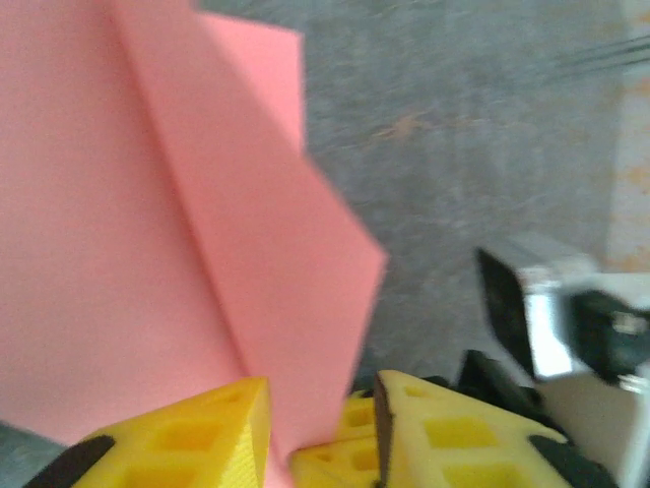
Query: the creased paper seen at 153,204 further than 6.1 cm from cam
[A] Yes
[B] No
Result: [A]
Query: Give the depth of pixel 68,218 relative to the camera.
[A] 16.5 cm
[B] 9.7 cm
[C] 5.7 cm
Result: [B]
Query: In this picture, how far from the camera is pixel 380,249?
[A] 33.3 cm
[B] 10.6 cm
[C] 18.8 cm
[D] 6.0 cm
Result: [C]
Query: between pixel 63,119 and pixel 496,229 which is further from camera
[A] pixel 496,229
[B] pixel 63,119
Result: [A]
